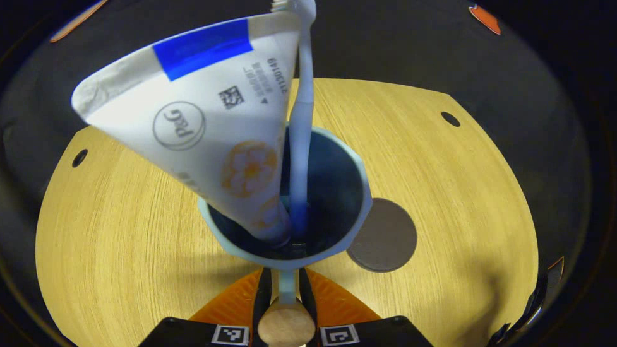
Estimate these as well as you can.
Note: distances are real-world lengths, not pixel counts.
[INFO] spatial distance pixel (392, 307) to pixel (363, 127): 12.7 inches
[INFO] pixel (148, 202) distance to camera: 9.1 inches
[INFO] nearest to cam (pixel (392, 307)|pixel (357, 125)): Pixel (392, 307)
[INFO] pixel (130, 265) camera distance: 6.8 inches
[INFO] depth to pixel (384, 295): 7.7 inches
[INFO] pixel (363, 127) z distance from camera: 13.3 inches
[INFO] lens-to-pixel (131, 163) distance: 10.0 inches
